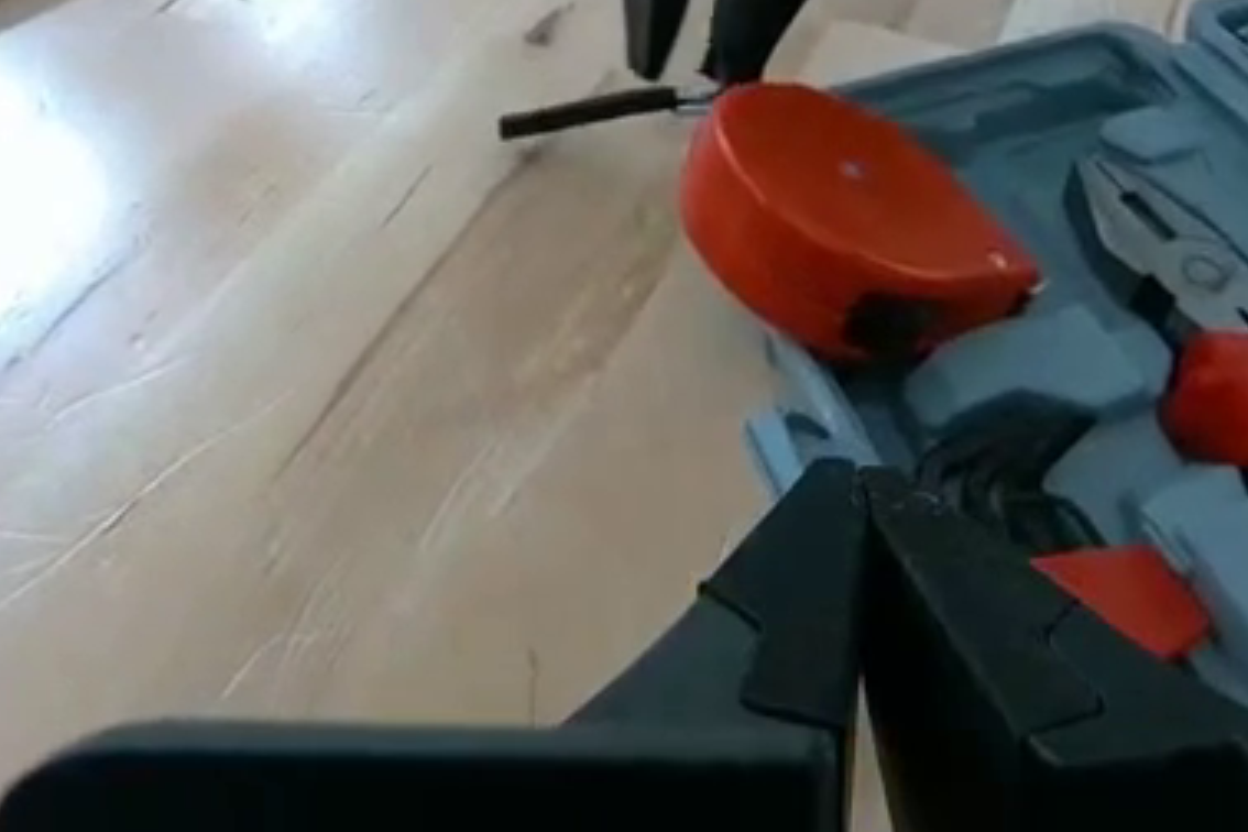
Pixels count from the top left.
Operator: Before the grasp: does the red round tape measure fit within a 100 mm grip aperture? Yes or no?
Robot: Yes.
